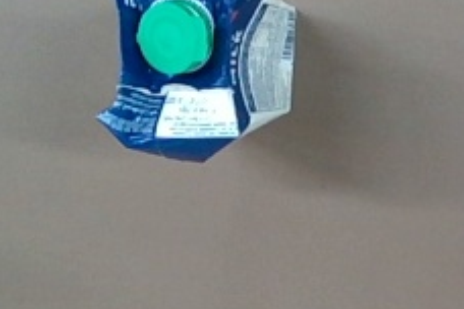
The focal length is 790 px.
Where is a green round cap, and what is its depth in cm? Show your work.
Pixel: (174, 35)
Endpoints: (137, 35), (212, 35)
Size in pixels = 212 − 137 = 75 px
Physical size ≈ 3.3 cm
Distance from the camera = focal length × physical size ÷ size in pixels = 790 × 3.3 ÷ 75 = 34.8 cm
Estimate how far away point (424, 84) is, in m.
0.53
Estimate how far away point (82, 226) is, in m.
0.56
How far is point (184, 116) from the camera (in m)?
0.34
